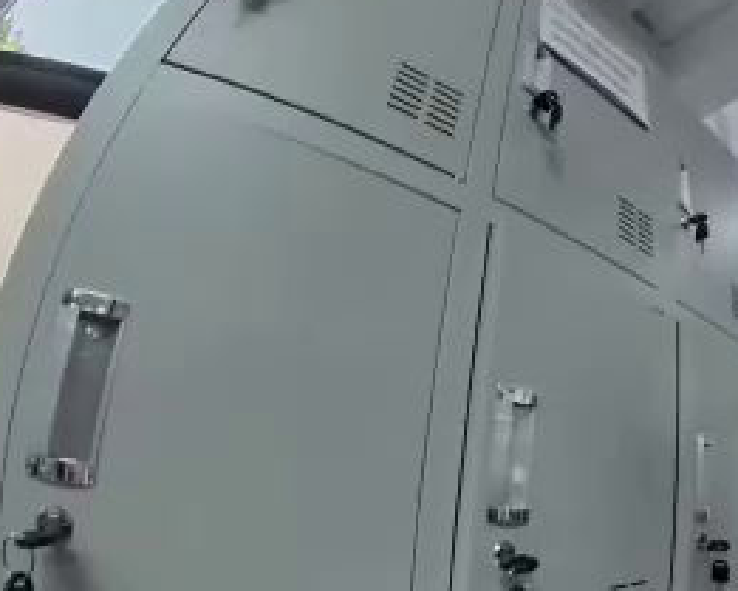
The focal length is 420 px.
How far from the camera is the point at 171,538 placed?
229 mm

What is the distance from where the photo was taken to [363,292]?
0.315 m

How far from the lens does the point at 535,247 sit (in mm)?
384

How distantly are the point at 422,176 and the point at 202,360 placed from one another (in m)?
0.218

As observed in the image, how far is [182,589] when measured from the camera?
0.219m

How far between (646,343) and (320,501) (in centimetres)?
37.4

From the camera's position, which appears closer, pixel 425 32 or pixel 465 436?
pixel 465 436

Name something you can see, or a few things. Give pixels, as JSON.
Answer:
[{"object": "door handle", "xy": [80, 383]}]

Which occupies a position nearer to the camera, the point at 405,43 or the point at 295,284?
the point at 295,284

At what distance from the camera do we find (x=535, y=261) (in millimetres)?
380

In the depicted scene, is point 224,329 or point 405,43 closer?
point 224,329

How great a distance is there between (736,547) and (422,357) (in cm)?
52.2

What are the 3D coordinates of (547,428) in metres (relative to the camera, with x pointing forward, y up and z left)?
(0.323, -0.109, -0.144)

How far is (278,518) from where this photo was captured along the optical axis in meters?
0.248

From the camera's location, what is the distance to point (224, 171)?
0.314 meters

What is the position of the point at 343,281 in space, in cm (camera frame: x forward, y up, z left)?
(31.4, 1.0, 1.7)

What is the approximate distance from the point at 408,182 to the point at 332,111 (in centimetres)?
8.3

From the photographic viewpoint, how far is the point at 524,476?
29.9 cm
